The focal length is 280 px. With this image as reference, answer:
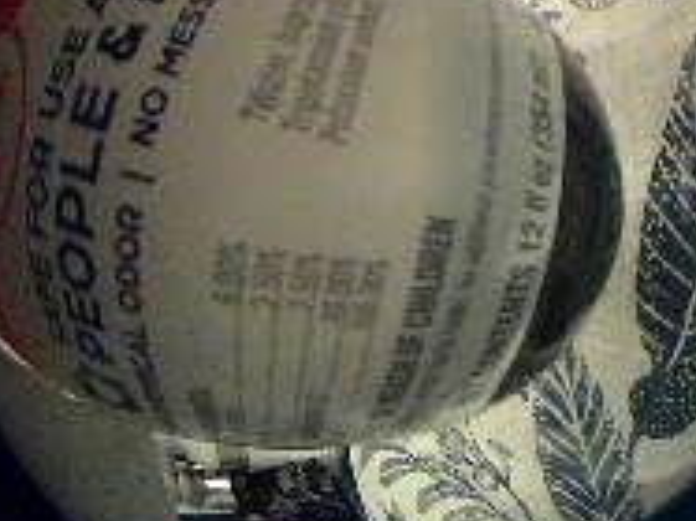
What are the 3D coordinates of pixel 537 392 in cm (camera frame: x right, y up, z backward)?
(5.7, -4.9, -7.8)

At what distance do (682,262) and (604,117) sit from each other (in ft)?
0.156

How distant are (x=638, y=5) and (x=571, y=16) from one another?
0.026m

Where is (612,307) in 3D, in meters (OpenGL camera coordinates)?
(0.068, -0.019, -0.055)

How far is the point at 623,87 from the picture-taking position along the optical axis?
41 millimetres

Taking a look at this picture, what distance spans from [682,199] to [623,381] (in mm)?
53

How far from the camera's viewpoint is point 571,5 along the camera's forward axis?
0.046m

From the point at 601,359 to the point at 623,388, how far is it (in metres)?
0.011

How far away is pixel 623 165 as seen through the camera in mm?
47

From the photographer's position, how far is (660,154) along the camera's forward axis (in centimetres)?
3.7

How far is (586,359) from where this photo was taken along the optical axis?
0.206 ft

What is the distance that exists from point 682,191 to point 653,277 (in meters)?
0.024

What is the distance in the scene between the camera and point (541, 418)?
0.250 feet

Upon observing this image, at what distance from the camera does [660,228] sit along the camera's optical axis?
0.041 meters

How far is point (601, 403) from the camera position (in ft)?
0.190

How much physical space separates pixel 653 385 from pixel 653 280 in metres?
0.030

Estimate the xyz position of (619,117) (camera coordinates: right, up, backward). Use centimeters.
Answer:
(7.4, 3.5, -4.5)

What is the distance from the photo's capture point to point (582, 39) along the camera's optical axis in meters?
0.047
